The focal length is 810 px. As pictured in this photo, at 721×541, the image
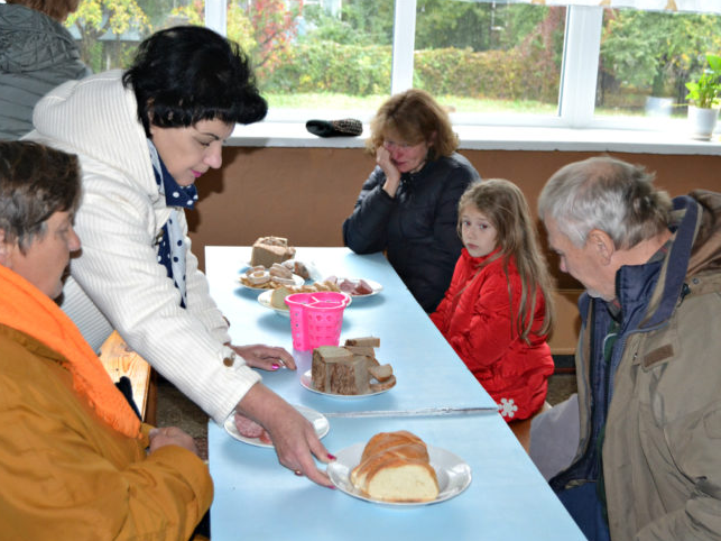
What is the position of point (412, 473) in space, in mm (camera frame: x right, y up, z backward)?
(91, -357, -1433)

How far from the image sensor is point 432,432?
5.70 ft

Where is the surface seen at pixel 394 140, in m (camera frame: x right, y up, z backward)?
(0.13, 0.52, -3.24)

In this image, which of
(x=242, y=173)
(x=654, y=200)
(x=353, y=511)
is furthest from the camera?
(x=242, y=173)

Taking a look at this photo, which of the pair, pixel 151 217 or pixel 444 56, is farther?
pixel 444 56

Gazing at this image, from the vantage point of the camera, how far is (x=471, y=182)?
326 cm

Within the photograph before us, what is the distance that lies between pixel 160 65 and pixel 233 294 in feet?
4.04

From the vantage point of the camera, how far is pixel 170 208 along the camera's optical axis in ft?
6.21

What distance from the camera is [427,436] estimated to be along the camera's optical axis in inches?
67.6

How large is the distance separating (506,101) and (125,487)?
374 centimetres

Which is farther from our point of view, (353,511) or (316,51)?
(316,51)

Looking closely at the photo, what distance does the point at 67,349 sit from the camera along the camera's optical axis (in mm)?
1309

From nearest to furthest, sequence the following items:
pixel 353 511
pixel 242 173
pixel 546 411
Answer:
pixel 353 511, pixel 546 411, pixel 242 173

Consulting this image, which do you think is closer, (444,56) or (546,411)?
(546,411)

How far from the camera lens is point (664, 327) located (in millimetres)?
1549

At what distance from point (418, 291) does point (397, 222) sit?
30 centimetres

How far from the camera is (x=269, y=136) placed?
4072 mm

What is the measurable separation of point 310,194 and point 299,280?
1.41 meters

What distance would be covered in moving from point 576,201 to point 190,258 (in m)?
1.10

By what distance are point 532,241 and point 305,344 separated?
3.19ft

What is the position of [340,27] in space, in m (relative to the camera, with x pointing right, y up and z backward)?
(-0.11, 1.28, -4.31)

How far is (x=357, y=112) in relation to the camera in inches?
176

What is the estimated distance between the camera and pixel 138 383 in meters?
3.16
